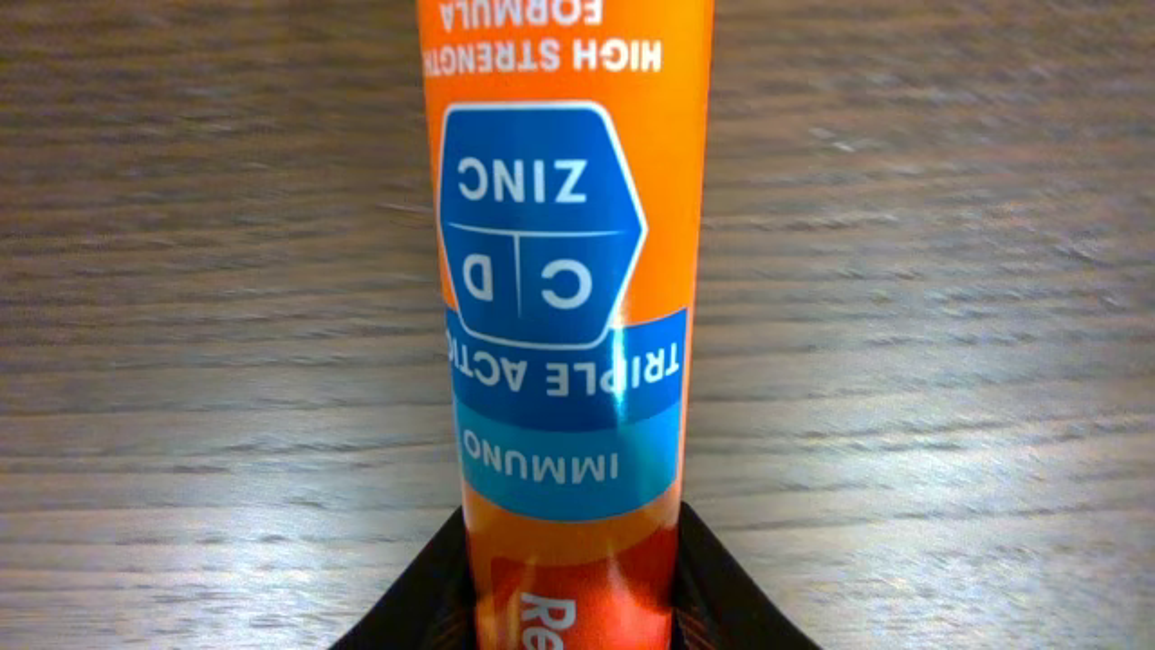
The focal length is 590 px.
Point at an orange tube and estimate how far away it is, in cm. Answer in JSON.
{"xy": [567, 80], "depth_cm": 5.3}
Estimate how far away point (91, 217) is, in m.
0.081
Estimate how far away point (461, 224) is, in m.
0.060
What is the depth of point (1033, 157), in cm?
7.7
